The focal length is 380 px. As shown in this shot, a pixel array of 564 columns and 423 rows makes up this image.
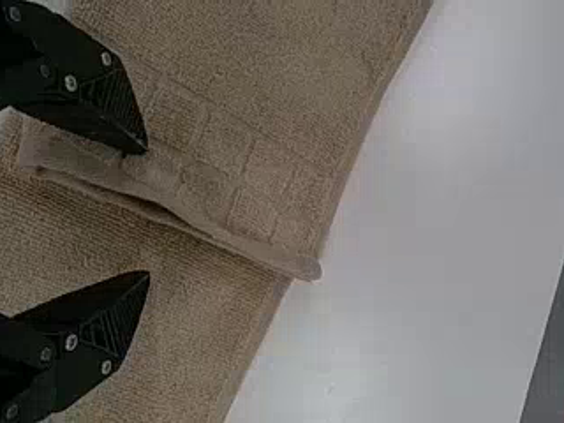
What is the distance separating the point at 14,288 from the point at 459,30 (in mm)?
330

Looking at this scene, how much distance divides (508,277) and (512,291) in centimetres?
1.3

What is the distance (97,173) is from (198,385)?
0.131m

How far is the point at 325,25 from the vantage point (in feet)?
0.773

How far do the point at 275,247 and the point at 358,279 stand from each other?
7.0 cm

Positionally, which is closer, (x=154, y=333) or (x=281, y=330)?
(x=154, y=333)

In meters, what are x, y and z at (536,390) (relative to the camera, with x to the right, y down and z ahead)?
(1.040, 0.732, 1.542)

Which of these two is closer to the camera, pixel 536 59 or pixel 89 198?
pixel 89 198

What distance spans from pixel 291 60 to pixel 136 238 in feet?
0.447

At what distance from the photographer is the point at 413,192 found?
0.274 metres

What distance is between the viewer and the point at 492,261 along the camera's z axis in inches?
11.95

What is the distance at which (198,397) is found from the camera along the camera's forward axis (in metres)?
0.222

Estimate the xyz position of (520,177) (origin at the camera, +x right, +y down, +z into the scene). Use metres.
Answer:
(0.196, -0.028, 0.311)

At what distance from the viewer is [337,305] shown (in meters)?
0.257

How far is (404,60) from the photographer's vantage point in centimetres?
26.6

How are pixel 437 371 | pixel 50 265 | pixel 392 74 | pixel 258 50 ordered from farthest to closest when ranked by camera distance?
pixel 437 371, pixel 392 74, pixel 258 50, pixel 50 265

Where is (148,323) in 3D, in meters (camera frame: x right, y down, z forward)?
(-0.073, 0.061, 0.209)

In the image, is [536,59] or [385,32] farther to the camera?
[536,59]

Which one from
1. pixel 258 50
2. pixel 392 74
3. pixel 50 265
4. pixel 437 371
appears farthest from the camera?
pixel 437 371

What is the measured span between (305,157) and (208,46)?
0.083m

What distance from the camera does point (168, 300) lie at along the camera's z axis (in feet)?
0.696

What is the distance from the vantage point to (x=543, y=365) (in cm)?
155.1

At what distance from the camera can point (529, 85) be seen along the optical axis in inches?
12.23
